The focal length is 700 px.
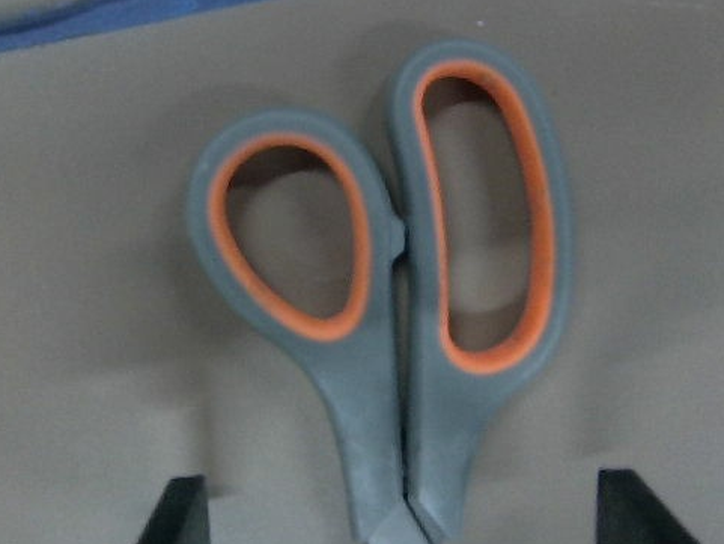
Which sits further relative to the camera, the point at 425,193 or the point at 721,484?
the point at 721,484

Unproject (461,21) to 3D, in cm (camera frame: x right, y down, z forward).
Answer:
(2.1, -5.3, 14.6)

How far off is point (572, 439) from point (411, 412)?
0.135 ft

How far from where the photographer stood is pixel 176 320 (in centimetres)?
15.0

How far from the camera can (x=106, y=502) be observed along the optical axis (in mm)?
154

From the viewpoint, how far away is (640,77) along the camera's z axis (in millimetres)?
152

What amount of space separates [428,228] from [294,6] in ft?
0.177

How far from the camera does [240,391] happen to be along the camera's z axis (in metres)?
0.154

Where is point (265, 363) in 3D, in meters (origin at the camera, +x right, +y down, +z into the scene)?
(-0.021, 0.020, 0.153)

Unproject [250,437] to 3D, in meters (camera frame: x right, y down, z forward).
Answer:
(-0.025, 0.036, 0.155)

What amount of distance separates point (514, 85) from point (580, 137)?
0.021m

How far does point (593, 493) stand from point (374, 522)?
5.3cm

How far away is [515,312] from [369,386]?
0.037m

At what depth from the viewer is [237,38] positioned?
14.2 cm

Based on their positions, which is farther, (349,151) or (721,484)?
(721,484)

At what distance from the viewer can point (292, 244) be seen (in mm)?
150

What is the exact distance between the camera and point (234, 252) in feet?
0.466

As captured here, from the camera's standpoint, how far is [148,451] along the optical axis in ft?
0.504

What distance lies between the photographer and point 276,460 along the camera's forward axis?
157mm

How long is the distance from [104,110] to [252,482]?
0.086 metres
